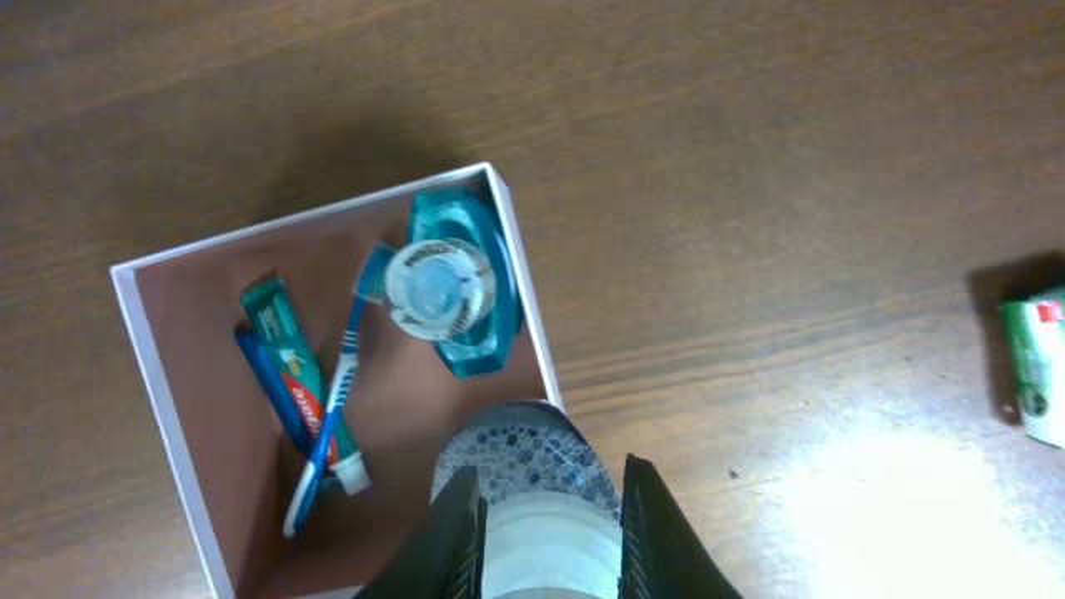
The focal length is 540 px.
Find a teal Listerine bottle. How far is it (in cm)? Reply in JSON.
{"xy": [453, 301], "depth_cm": 16.7}
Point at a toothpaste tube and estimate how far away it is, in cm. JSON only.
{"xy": [263, 300], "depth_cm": 33.9}
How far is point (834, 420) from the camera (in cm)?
33.5
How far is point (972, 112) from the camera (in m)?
0.316
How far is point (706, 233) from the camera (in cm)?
33.1
